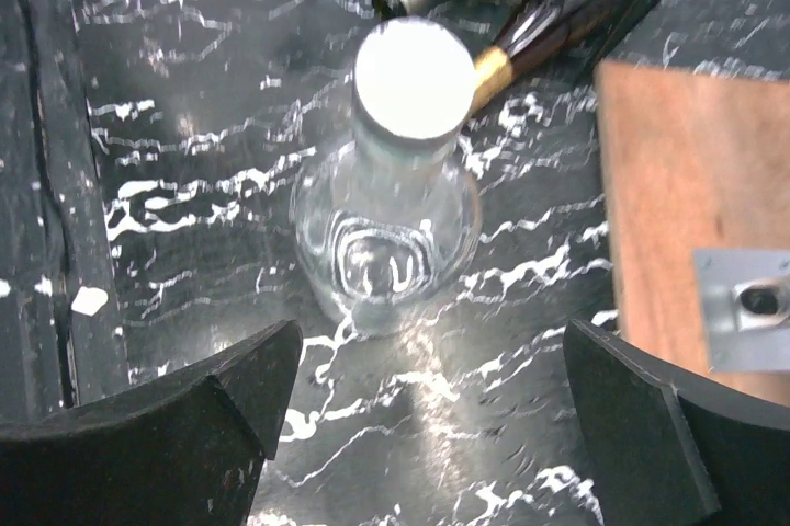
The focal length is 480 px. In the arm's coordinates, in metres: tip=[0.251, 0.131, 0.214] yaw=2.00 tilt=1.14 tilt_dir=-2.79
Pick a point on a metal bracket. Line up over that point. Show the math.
Metal bracket: pixel (780, 326)
Where the gripper would land: (382, 366)
Error right in the image ≈ 0.279 m
Error up in the image ≈ 0.026 m
Image right, in the arm's axes = (cos(yaw), sin(yaw)) = (cos(2.00), sin(2.00)) = (-0.416, 0.909)
Image up, in the arm's axes = (-sin(yaw), cos(yaw)) = (-0.909, -0.416)
Move = error right × image right + error up × image up = 0.279 × (-0.416, 0.909) + 0.026 × (-0.909, -0.416) = (-0.140, 0.243) m
Target = tip + move = (0.251, 0.131) + (-0.140, 0.243) = (0.111, 0.374) m
Length of the move = √((-0.140)² + 0.243²) = 0.280 m
Lined up before the move (within 0.02 m)? 0.280 ≥ 0.02, so no
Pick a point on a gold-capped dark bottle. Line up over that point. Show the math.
Gold-capped dark bottle: pixel (548, 24)
Where the gripper would land: (382, 366)
Error right in the image ≈ 0.116 m
Error up in the image ≈ 0.255 m
Image right, in the arm's axes = (cos(yaw), sin(yaw)) = (cos(2.00), sin(2.00)) = (-0.416, 0.909)
Image up, in the arm's axes = (-sin(yaw), cos(yaw)) = (-0.909, -0.416)
Move = error right × image right + error up × image up = 0.116 × (-0.416, 0.909) + 0.255 × (-0.909, -0.416) = (-0.280, -0.001) m
Target = tip + move = (0.251, 0.131) + (-0.280, -0.001) = (-0.029, 0.130) m
Length of the move = √((-0.280)² + (-0.001)²) = 0.280 m
Lined up before the move (within 0.02 m)? 0.280 ≥ 0.02, so no
